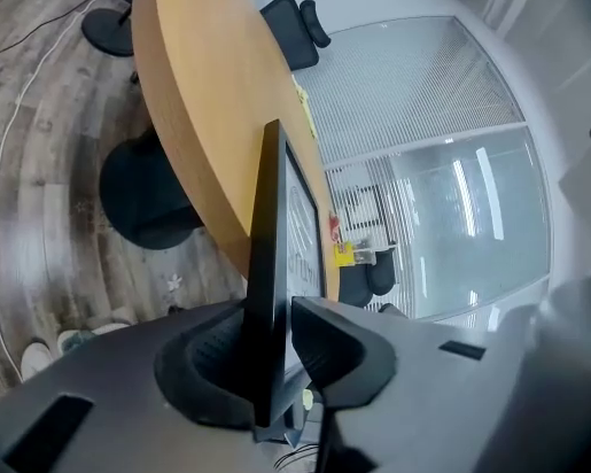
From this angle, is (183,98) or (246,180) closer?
(183,98)

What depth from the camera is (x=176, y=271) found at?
0.725m

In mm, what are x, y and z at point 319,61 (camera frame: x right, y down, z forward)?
(223, -1254, 893)

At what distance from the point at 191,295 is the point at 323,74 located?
1.633m

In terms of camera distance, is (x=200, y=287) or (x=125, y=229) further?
(x=200, y=287)

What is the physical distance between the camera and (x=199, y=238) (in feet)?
2.926

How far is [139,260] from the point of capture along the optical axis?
0.553m

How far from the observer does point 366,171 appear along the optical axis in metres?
0.978

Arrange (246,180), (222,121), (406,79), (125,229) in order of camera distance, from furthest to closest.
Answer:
(406,79) > (125,229) > (246,180) > (222,121)

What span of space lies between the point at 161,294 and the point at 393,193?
1324 millimetres

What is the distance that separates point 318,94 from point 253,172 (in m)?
1.240

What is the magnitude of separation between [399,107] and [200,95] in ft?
4.174

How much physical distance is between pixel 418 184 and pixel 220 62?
1162 millimetres

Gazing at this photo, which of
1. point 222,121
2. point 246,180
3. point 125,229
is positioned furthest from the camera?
point 125,229

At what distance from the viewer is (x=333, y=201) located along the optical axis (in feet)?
3.418

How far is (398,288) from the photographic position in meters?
1.022

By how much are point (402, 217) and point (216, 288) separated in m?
1.186

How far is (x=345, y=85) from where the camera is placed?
35.03 inches

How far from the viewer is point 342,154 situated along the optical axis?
970mm

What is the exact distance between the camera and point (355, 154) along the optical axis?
0.953m

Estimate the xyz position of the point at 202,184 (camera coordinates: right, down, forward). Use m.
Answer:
(-0.045, -0.025, 0.074)

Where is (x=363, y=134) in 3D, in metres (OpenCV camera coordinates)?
(0.428, -0.601, 0.922)
